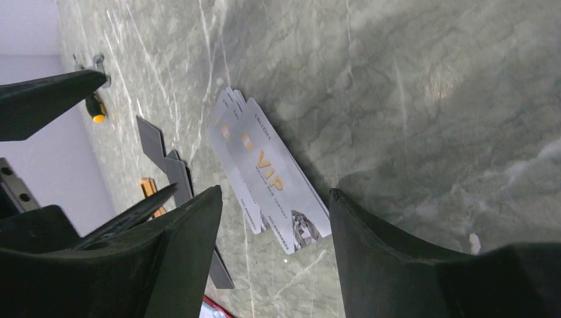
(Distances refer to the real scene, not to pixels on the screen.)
> I'm wondering how far pixel (230, 199) is from pixel (169, 25).
15.3 cm.
> Give the depth of pixel (250, 116) relative to the camera.
17.8 cm.
> Distance from camera to pixel (473, 203): does it exceed 20 cm? Yes or no?
No.
> How far off is pixel (459, 114) from whoever took this picture?
9.9 cm.
> closer to camera: pixel (209, 168) or pixel (520, 144)?
Pixel (520, 144).
> How far from the camera would you say pixel (169, 25) is?
23.7 cm.
